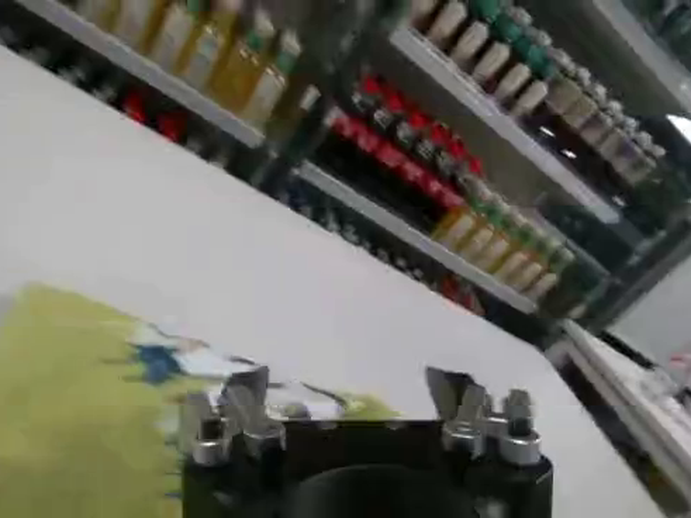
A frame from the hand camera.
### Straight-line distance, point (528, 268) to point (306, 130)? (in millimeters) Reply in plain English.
The vector from point (528, 268) to point (306, 130) has a length of 814 mm.

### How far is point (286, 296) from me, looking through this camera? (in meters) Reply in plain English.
Seen from the camera, point (286, 296) lies at a depth of 0.436 m.

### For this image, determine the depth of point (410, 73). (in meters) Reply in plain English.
The distance between the lens and point (410, 73) is 1.325 m.

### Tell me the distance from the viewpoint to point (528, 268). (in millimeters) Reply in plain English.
The camera is separated from point (528, 268) by 1404 mm.

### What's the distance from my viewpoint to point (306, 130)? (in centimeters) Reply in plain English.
Along the camera's viewing axis, point (306, 130) is 97.7 cm out.

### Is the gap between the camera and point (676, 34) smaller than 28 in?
no

